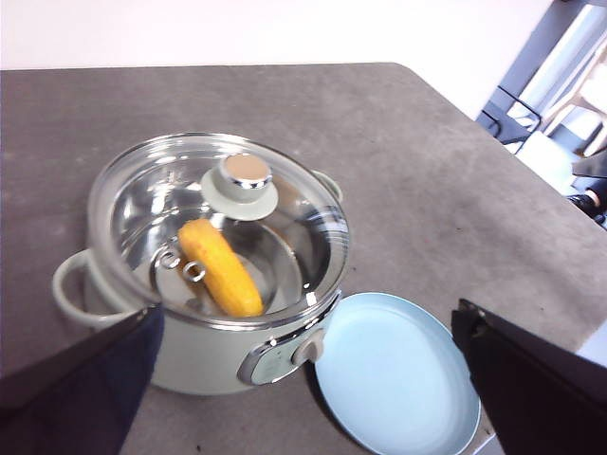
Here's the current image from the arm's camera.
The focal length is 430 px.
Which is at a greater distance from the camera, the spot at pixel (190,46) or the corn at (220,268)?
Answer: The spot at pixel (190,46)
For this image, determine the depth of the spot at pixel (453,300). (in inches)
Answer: Roughly 24.3 in
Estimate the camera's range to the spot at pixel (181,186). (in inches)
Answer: Roughly 18.2 in
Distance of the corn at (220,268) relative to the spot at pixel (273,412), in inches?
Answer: Roughly 6.1 in
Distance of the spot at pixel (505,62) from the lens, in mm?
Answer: Roughly 1512 mm
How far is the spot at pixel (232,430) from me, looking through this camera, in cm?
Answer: Roughly 40.9 cm
